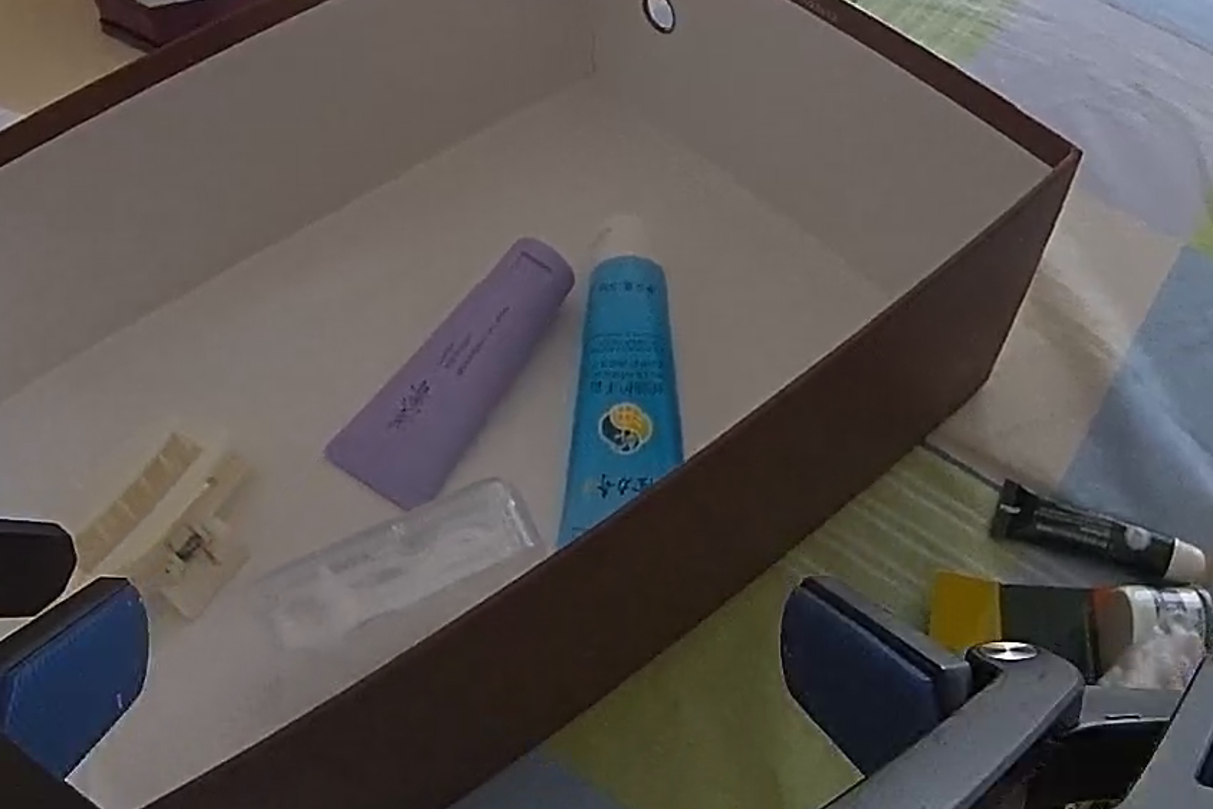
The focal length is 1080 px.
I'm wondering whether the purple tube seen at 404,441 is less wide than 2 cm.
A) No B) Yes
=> A
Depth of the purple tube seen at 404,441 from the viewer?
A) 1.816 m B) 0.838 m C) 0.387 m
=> C
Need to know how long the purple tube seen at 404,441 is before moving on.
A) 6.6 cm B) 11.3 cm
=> B
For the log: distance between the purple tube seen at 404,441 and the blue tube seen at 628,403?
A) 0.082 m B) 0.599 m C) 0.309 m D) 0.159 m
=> A
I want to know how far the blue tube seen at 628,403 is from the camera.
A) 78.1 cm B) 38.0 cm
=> B
